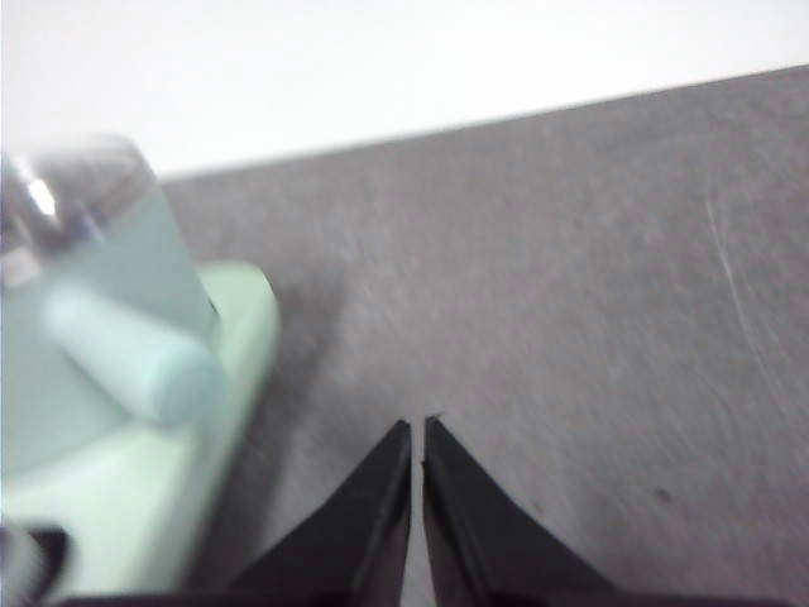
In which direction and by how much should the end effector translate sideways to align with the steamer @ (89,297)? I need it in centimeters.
About 13.2 centimeters left, I think.
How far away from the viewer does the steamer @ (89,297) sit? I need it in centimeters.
It's roughly 23.1 centimeters from the lens.
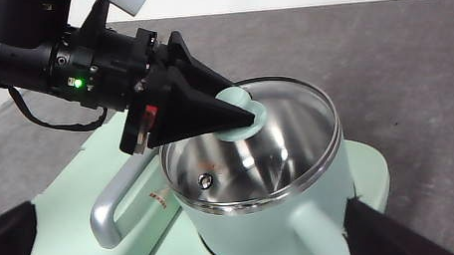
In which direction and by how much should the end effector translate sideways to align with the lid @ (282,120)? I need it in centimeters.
About 7.6 centimeters right, I think.
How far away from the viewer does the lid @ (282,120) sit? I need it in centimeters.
It's roughly 37.5 centimeters from the lens.
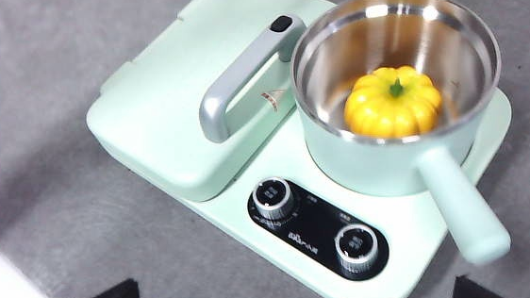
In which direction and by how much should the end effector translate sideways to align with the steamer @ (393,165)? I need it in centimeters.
About 7.4 centimeters right, I think.
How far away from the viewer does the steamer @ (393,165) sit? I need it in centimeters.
It's roughly 32.0 centimeters from the lens.
